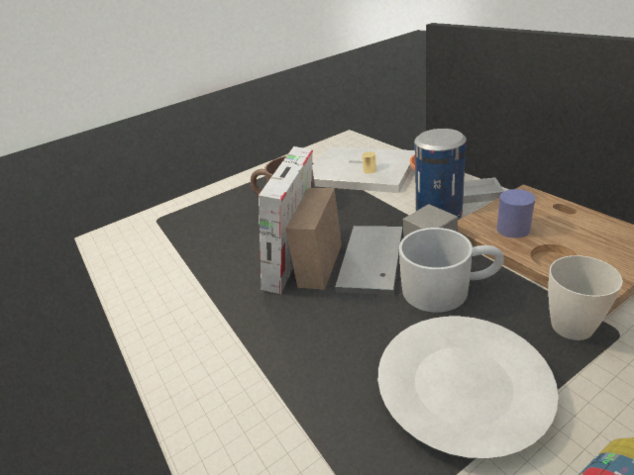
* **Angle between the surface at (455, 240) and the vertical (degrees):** 0 degrees
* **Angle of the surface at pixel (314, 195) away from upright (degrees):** 90 degrees
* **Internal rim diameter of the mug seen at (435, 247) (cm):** 7.2 cm
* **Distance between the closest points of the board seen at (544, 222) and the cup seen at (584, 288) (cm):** 1.0 cm
